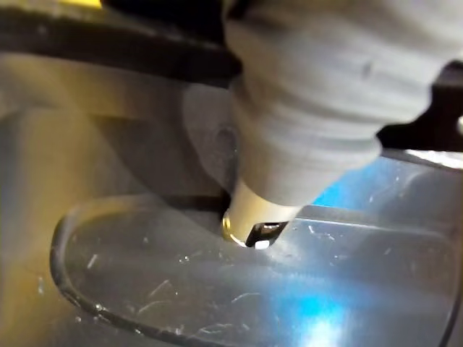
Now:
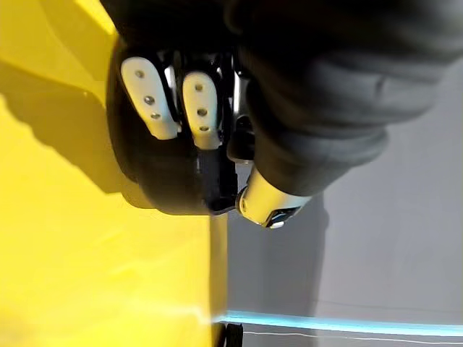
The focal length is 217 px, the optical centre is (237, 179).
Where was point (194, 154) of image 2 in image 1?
moved
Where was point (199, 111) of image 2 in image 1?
moved
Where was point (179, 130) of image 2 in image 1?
moved
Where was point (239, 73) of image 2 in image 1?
moved
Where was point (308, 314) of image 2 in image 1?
out of view
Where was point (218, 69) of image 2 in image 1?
moved
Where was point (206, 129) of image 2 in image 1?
moved
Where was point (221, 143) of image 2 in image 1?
moved
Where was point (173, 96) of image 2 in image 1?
moved
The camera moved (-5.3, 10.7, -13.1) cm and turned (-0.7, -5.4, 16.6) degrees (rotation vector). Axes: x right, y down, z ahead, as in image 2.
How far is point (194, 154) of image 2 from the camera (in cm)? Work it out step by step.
In image 1: it moved, so can't triangulate
Depth by eye ≈ 13.2 cm
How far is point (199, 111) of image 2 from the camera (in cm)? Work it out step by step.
In image 1: it moved, so can't triangulate
Depth by eye ≈ 10.9 cm
